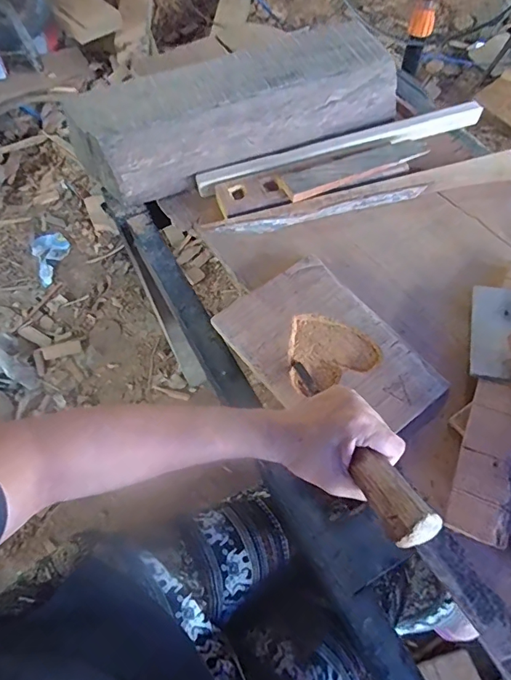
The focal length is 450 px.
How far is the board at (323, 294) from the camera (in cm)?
49.5
